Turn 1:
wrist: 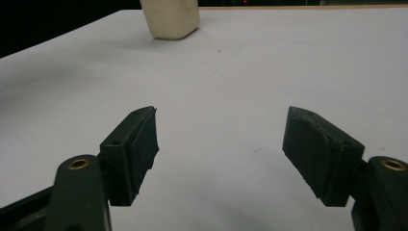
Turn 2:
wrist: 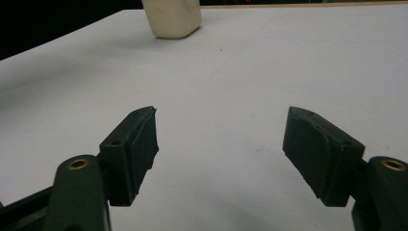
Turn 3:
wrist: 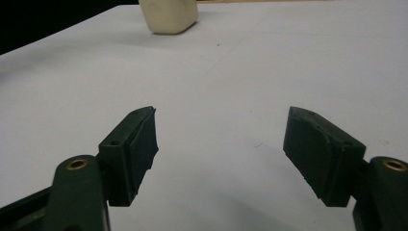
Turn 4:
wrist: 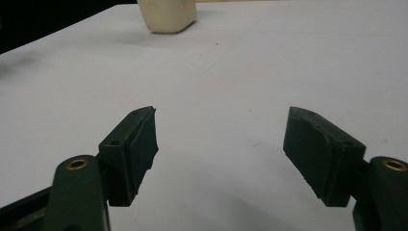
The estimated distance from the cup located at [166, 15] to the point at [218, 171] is 29.2 cm.
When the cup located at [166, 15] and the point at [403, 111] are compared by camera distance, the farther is the cup located at [166, 15].
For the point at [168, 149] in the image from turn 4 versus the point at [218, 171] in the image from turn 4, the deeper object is the point at [168, 149] in the image from turn 4.
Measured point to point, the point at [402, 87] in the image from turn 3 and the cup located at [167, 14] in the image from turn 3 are 31.5 cm apart.
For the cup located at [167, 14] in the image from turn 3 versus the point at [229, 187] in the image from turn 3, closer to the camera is the point at [229, 187] in the image from turn 3.
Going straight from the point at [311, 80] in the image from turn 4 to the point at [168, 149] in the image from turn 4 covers 15.1 cm.
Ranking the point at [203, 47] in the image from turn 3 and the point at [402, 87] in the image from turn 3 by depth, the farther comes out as the point at [203, 47] in the image from turn 3.
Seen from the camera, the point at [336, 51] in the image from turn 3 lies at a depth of 23.7 cm.
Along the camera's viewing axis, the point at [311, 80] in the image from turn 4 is 20.4 cm out.
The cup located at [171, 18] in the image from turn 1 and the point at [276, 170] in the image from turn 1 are 30.1 cm apart.
